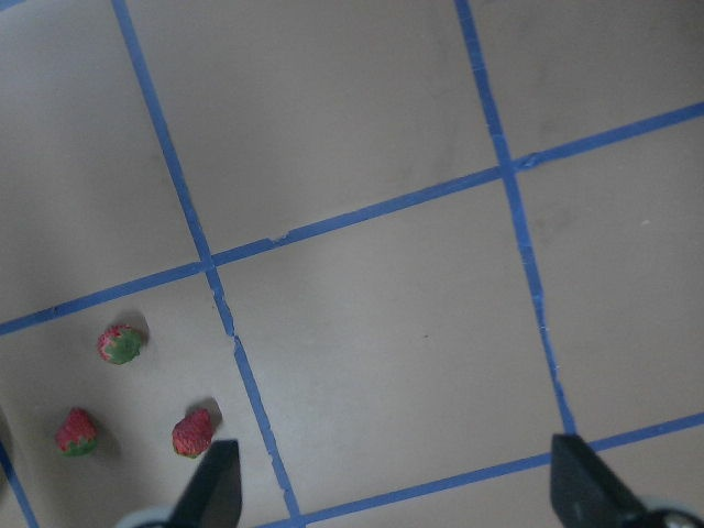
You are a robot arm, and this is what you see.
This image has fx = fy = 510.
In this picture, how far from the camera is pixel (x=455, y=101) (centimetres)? about 38.1 centimetres
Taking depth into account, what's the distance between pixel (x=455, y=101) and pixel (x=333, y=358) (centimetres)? about 22.2 centimetres
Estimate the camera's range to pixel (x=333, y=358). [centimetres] about 41.7 centimetres
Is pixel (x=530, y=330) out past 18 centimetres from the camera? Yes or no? yes
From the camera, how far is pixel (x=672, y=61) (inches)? about 14.5 inches
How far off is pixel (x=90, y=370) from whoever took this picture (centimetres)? about 43.2 centimetres
